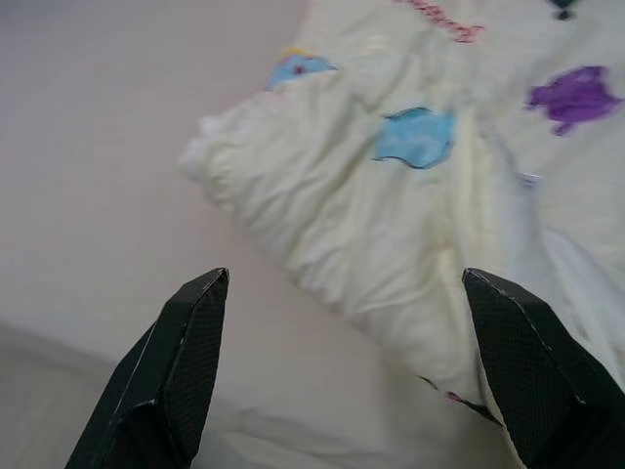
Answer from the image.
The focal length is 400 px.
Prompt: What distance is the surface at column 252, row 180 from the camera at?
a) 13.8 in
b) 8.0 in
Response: a

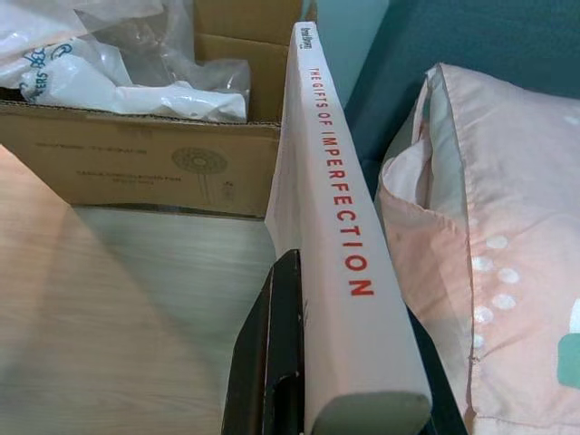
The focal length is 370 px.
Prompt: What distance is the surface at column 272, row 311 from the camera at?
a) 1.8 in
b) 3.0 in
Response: b

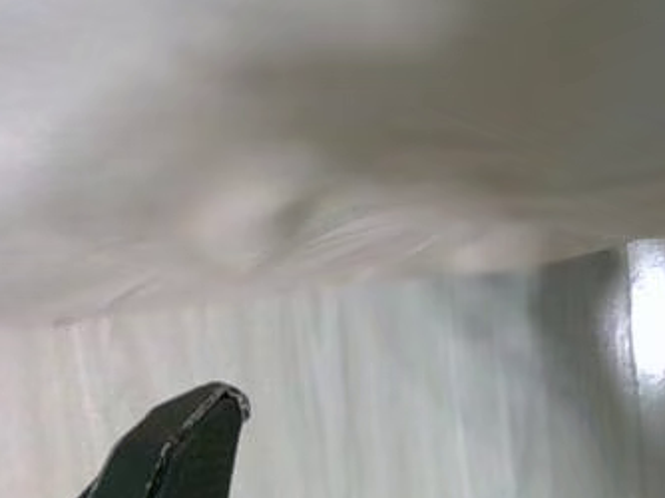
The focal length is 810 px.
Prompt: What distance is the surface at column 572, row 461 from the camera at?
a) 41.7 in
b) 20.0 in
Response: b

